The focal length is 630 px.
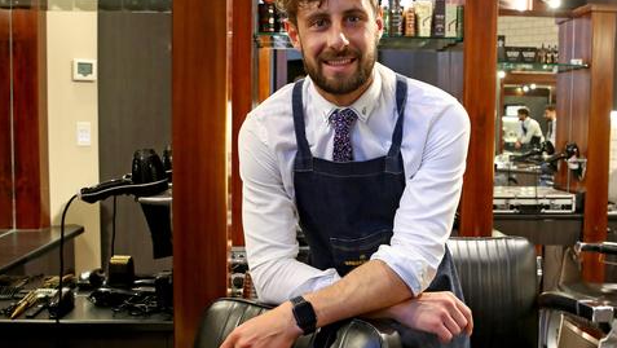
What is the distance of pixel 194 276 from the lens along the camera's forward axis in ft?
6.16

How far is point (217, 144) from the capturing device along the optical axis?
1812mm

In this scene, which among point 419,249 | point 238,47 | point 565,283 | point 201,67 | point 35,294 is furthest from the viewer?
point 565,283

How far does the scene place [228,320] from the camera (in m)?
1.36

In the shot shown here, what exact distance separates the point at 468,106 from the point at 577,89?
5.65 ft

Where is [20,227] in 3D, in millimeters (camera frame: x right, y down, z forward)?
(-1146, 209, 2588)

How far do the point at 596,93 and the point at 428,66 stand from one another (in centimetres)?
113

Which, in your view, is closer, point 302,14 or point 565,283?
point 302,14

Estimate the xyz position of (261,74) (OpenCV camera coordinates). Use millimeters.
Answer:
(-248, -534, 3372)

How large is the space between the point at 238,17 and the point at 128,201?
0.87 m

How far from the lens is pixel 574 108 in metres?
4.04

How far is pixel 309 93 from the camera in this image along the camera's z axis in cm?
145

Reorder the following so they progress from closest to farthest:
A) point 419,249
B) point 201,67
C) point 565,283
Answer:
1. point 419,249
2. point 201,67
3. point 565,283

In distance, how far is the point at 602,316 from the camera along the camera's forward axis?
6.76ft

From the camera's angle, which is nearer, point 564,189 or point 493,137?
point 493,137

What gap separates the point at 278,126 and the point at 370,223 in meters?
0.30

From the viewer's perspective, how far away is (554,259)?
444cm

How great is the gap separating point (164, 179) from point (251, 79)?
85cm

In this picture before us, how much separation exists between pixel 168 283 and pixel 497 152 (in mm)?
4141

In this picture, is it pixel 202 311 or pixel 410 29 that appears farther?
pixel 410 29

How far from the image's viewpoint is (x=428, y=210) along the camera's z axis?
1323 mm

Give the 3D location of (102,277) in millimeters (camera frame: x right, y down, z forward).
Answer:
(-730, 367, 2303)

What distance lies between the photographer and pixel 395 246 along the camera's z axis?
4.31 ft
